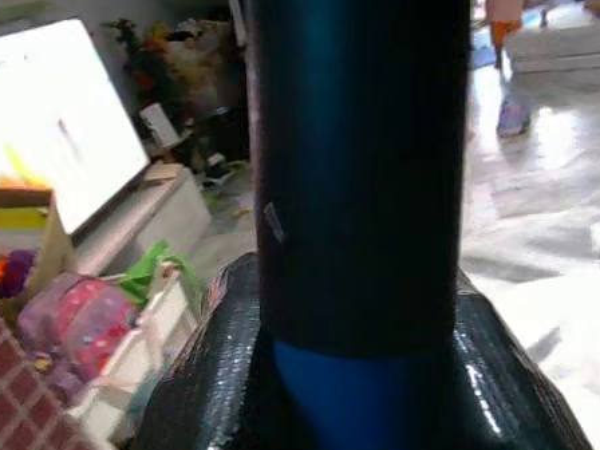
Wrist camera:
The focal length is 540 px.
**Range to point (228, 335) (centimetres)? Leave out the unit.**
6.3

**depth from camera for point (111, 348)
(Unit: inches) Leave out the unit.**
38.8

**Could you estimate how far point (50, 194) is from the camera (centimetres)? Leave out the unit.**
115.6

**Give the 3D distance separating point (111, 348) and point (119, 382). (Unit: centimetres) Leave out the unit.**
6.2

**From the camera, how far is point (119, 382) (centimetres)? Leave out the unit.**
97.3

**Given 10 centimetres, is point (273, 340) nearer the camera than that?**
Yes.

